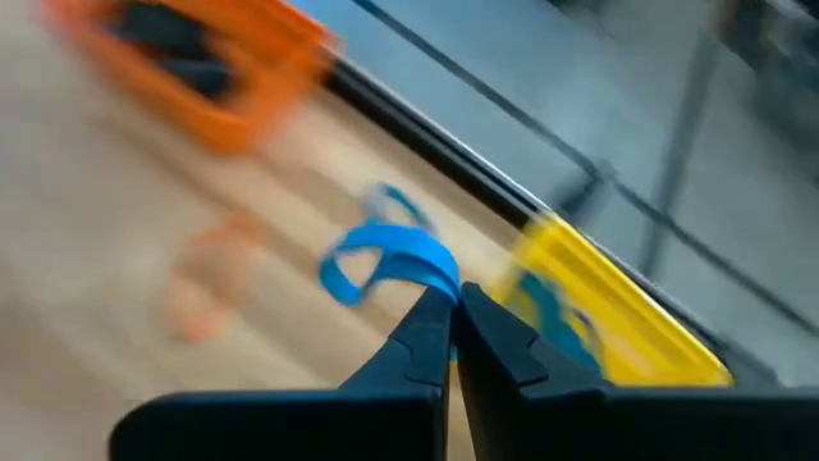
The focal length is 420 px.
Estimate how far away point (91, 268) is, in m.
0.226
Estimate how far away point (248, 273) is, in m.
0.254
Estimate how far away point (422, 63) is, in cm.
180.7
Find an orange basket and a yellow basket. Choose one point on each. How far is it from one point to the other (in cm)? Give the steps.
Orange basket: pixel (274, 44), depth ≈ 31.4 cm
Yellow basket: pixel (644, 350), depth ≈ 29.4 cm
Offset across the image ≈ 35.4 cm
Depth offset = 31.4 - 29.4 = 2.0 cm
Straight-line distance = √(offset across the image² + depth offset²) = √(35.4² + 2.0²) = 35.5 cm
